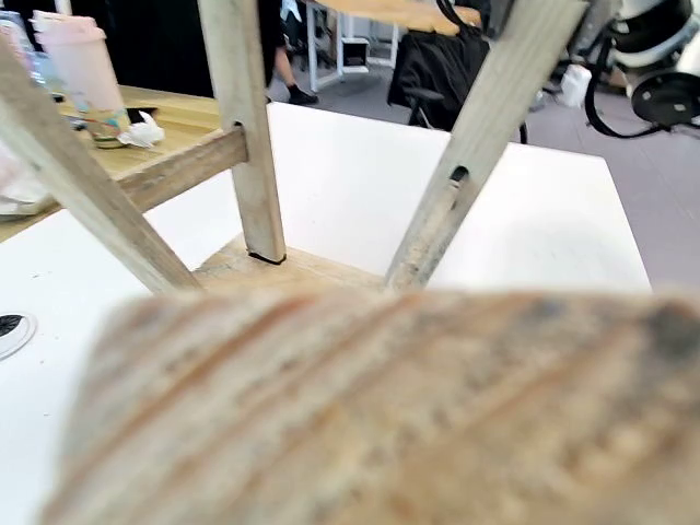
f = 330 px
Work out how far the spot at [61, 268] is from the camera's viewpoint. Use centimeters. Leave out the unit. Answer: 31.4
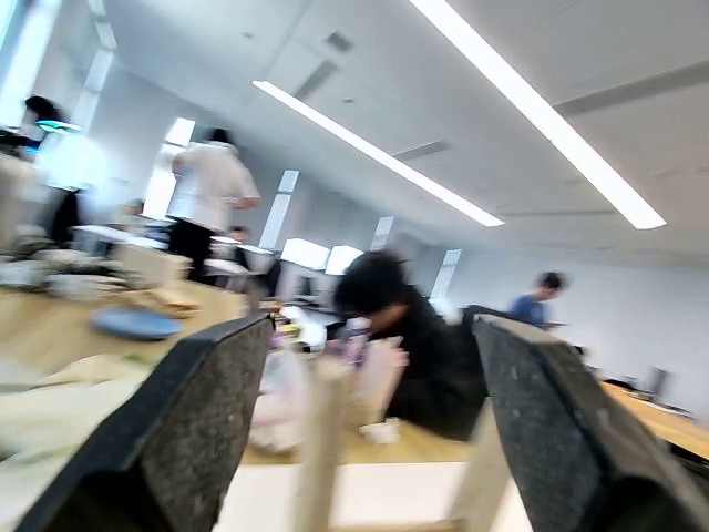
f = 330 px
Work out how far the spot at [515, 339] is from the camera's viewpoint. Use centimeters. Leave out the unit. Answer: 7.4
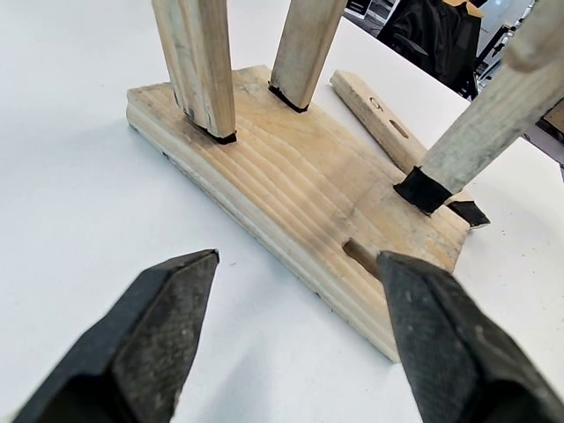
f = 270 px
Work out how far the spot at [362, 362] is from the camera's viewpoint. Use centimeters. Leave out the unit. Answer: 15.3
